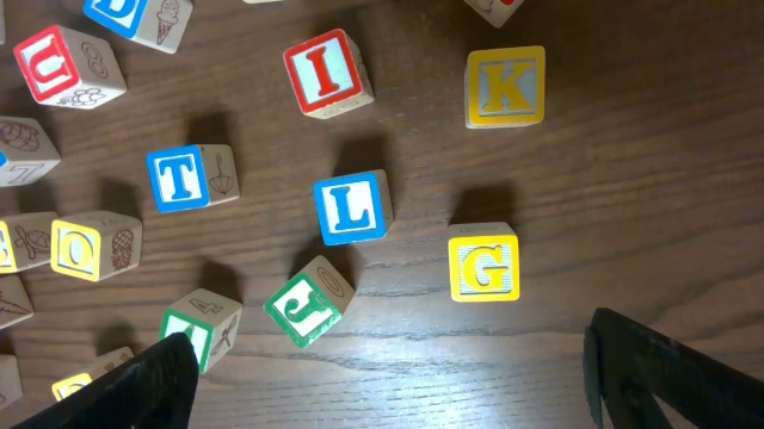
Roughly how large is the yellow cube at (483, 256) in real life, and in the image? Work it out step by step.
Actual size ≈ 3.6 cm
Opposite edges: (483, 223), (485, 300)
Size in pixels = √((485 − 483)² + (300 − 223)²) = 77 px
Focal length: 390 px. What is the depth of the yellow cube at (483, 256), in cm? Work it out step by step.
Depth = focal length × actual size ÷ size in pixels = 390 × 3.6 ÷ 77 = 18.2 cm
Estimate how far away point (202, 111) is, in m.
0.21
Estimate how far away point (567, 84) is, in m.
0.18
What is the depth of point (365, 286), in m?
0.21
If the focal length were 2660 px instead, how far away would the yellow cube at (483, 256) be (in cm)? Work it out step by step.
Depth = focal length × actual size ÷ size in pixels = 2660 × 3.6 ÷ 77 = 124.4 cm
